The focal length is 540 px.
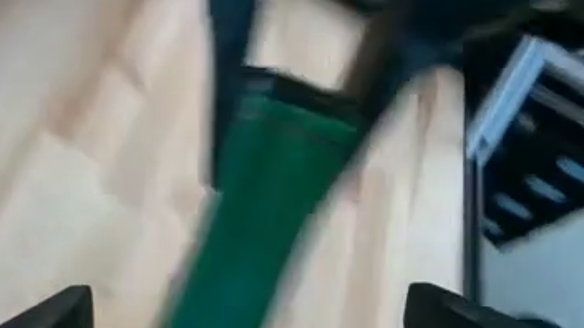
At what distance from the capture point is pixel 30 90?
0.329 m

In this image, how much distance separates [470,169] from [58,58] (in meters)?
0.356

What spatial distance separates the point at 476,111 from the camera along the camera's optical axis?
54.2 cm

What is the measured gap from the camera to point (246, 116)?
13.7cm

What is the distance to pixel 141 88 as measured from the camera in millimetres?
373

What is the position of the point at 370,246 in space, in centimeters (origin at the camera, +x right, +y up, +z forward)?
(5.5, -6.0, 40.0)

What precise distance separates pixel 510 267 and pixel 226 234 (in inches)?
68.75

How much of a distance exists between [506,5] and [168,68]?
292 millimetres

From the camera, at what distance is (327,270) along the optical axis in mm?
368

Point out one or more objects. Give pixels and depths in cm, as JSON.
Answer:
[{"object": "packet", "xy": [257, 224], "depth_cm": 14.2}]

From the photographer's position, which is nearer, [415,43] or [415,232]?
[415,43]

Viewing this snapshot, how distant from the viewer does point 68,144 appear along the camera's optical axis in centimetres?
32.1

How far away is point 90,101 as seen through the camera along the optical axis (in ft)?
1.138

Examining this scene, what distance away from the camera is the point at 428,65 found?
0.152 m

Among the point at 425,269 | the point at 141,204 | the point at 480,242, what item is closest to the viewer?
the point at 141,204

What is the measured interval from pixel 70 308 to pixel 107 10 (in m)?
0.356

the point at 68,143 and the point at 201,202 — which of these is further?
the point at 201,202

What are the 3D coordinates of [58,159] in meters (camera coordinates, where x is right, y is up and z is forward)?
(-0.142, 0.003, 0.312)
